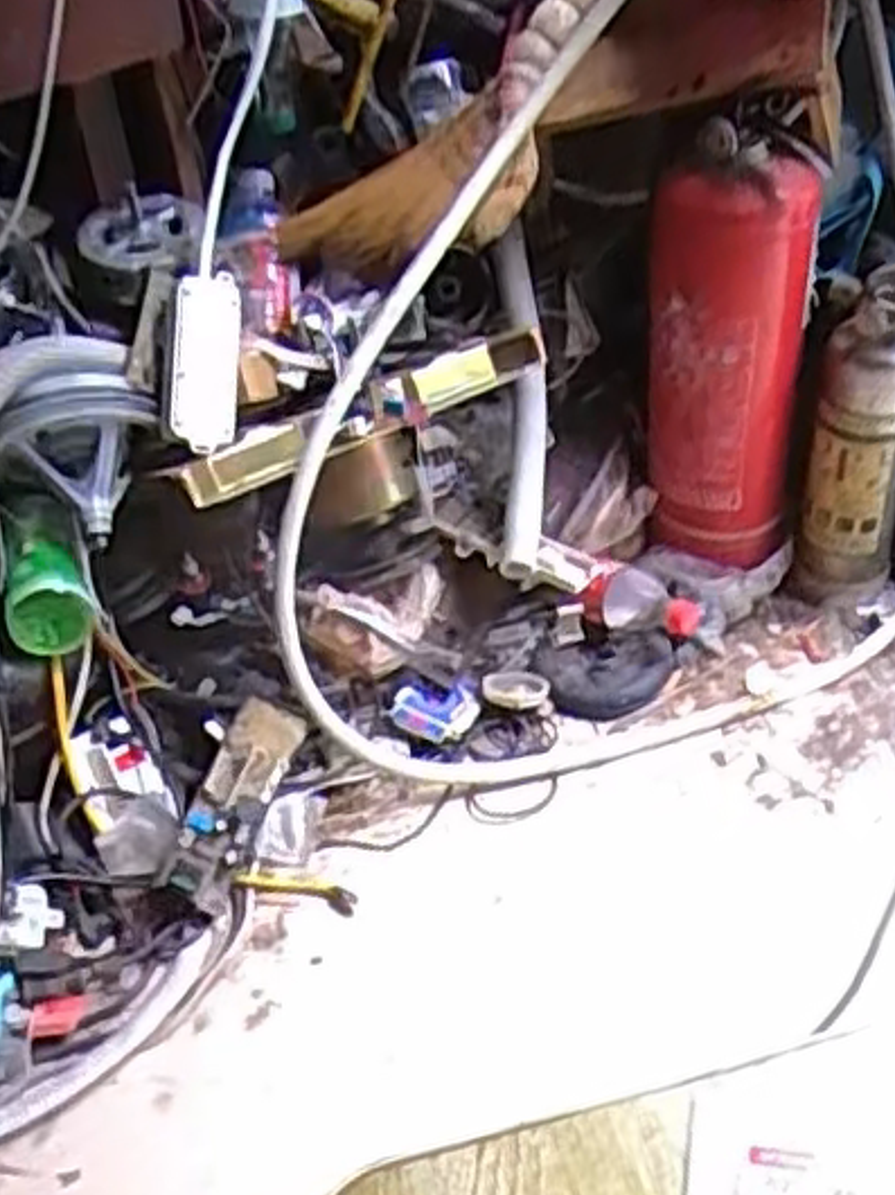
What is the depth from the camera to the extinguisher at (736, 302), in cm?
126.5
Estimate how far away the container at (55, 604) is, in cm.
106.8
